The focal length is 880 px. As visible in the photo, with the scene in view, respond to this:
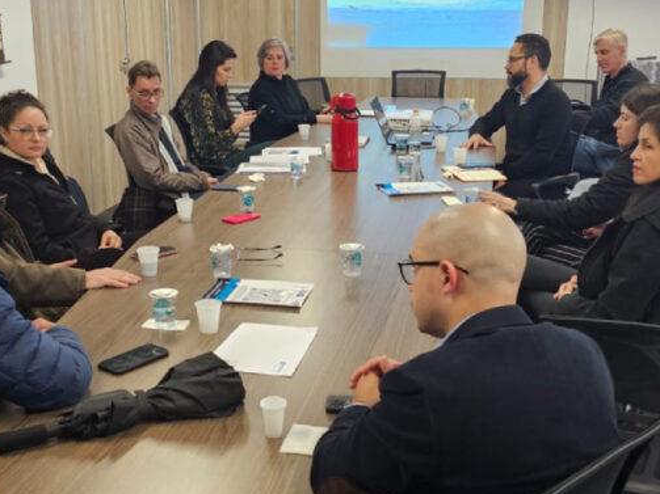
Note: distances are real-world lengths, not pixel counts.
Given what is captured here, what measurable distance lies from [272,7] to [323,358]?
272 inches

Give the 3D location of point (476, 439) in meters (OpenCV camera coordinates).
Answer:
(0.24, 0.31, 1.44)

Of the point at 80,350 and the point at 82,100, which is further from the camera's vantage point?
the point at 82,100

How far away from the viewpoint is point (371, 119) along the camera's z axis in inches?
258

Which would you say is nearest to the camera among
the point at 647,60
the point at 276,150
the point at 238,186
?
the point at 238,186

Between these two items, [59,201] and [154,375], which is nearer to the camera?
[154,375]

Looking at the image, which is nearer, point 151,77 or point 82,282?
point 82,282

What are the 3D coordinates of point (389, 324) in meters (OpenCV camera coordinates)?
(0.17, 0.22, 2.56)

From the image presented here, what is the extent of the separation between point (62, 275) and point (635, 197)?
1.89 metres

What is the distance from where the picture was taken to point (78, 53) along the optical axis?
253 inches

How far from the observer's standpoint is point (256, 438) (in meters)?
1.93

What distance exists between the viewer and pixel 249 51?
28.7ft

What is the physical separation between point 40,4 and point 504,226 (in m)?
5.07

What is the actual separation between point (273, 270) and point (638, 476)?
134 centimetres

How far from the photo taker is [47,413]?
202 centimetres

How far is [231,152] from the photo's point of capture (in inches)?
223

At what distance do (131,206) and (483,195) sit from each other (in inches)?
72.0

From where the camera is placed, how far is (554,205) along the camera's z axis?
12.8 ft

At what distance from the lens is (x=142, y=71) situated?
178 inches

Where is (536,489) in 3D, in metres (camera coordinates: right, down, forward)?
(0.34, 0.40, 1.48)

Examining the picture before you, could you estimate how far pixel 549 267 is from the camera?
12.1ft

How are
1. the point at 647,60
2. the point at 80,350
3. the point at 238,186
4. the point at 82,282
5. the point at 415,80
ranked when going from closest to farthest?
1. the point at 80,350
2. the point at 82,282
3. the point at 238,186
4. the point at 647,60
5. the point at 415,80

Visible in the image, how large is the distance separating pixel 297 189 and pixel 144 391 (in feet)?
7.59
